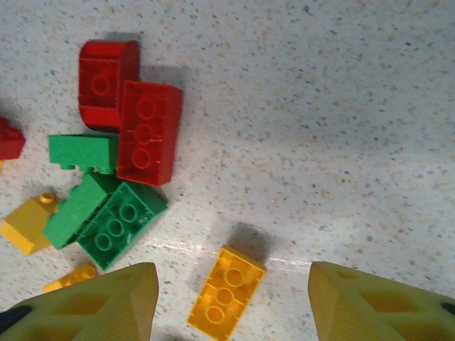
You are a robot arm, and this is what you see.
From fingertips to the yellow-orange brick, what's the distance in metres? 0.101 meters away.
